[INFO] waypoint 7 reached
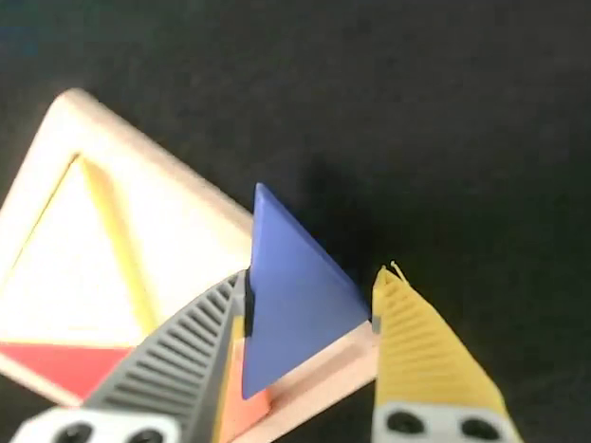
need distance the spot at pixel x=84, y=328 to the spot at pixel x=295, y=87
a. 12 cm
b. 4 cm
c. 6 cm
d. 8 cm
a.
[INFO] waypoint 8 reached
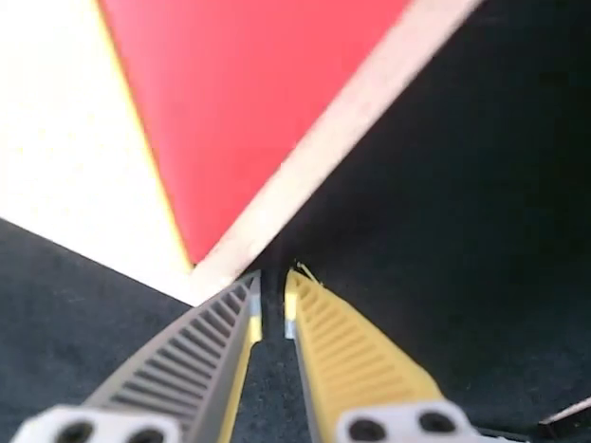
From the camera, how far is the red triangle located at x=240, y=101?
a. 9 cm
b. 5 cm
a.
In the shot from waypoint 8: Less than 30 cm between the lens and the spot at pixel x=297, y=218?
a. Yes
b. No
a.
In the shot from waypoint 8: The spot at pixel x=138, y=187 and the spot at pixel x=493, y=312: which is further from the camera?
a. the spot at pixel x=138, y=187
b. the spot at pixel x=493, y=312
b.
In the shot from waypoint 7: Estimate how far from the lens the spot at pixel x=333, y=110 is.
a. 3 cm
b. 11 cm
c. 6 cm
b.
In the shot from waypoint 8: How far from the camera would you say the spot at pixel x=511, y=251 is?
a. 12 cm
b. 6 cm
a.
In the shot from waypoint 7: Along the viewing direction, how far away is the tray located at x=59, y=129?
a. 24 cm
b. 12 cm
b.
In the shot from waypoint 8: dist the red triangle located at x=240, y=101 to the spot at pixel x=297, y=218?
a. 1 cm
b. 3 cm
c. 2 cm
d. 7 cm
b.
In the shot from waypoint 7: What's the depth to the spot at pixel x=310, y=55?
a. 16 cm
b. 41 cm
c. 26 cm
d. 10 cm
d.
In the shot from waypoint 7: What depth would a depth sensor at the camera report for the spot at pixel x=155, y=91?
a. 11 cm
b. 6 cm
a.
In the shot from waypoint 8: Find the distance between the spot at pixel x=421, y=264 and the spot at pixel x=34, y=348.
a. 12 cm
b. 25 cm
a.
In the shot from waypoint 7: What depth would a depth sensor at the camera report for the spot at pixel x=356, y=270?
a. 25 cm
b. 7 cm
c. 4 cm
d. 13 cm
d.
